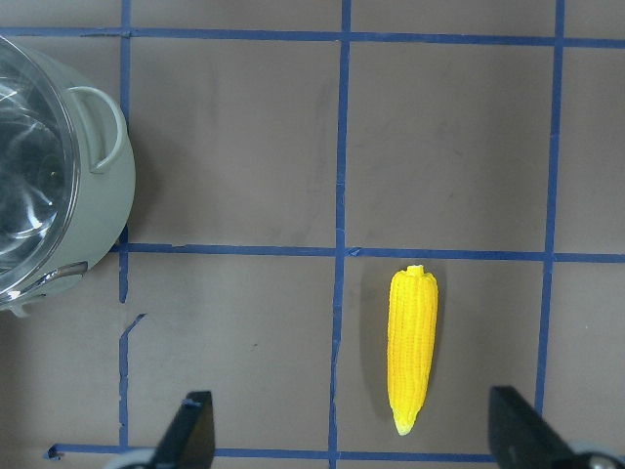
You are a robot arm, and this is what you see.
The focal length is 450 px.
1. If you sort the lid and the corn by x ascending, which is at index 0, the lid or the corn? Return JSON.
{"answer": "the lid"}
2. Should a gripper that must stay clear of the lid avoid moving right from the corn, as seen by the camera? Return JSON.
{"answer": "no"}
